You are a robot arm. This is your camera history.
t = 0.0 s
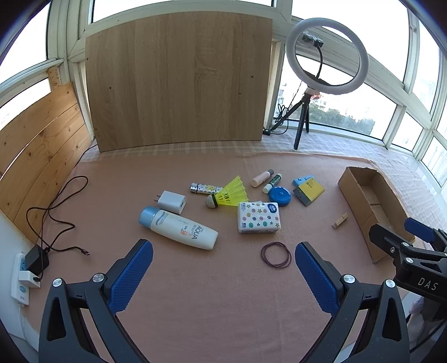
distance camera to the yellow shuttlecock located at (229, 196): 33.0 cm
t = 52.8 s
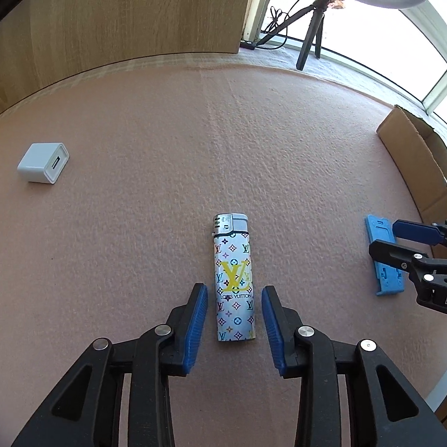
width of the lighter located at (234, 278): 2.3 cm
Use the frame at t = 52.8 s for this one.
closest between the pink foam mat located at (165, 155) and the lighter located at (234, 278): The lighter
